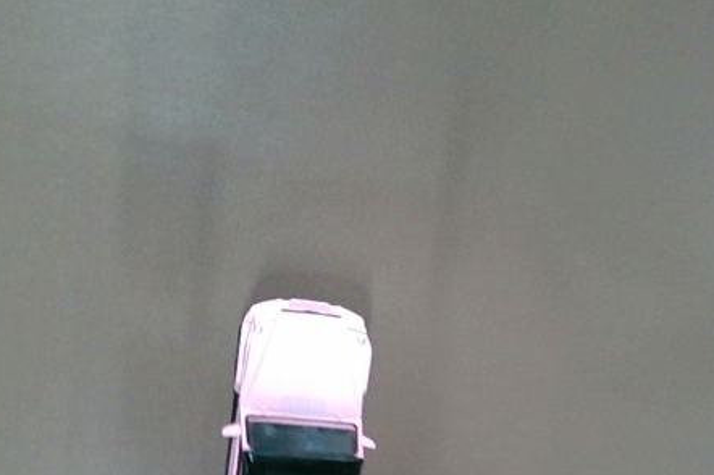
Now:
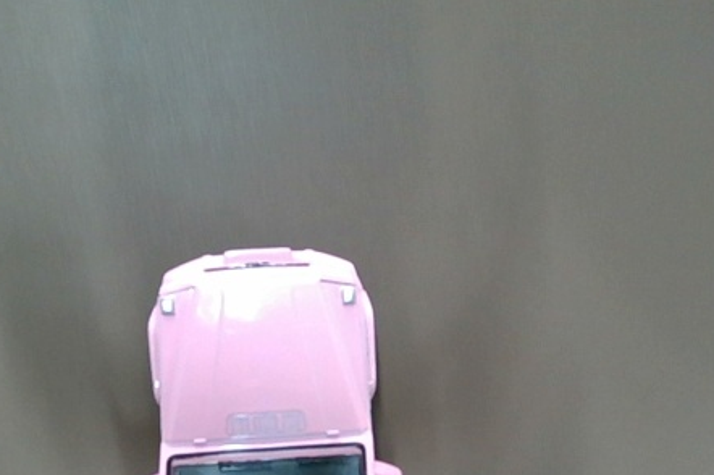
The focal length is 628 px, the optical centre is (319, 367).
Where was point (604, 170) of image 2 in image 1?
[514, 400]
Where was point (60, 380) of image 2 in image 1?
[166, 460]
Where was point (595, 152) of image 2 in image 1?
[511, 389]
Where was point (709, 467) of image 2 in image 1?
out of view
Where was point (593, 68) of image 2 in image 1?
[521, 342]
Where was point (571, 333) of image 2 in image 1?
out of view
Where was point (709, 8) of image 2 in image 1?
[593, 322]
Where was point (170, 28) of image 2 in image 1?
[284, 272]
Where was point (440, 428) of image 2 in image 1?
out of view
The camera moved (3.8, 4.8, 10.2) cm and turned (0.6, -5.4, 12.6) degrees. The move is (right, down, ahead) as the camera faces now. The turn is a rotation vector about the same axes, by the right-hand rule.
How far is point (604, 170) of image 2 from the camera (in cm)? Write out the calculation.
Match in image 1: (514, 400)
Lens distortion: small
Corrected for the turn = (514, 400) rotated by (-0.6, 5.4, -12.6) degrees = (584, 356)
Parallax in y = 356 - 170 = 186 px
Pixels from centre = 356 - 367 = -11 px
Depth = (focal length * move down - pixels from centre * move ahead) / parallax = (628 * 4.8 - (-11) * 10.2) / 186 = (3014.4 - (-112.2)) / 186 = 3126.6 / 186 = 16.8 cm
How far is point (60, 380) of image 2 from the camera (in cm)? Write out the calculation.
Match in image 1: (166, 460)
Lens distortion: small
Corrected for the turn = (166, 460) rotated by (-0.6, 5.4, -12.6) degrees = (251, 489)
Parallax in x = 251 - 60 = 191 px
Pixels from centre = 251 - 319 = -68 px
Depth = (focal length * move right - pixels from centre * move ahead) / parallax = (628 * 3.8 - (-68) * 10.2) / 191 = (2386.4 - (-693.6)) / 191 = 3080 / 191 = 16.1 cm
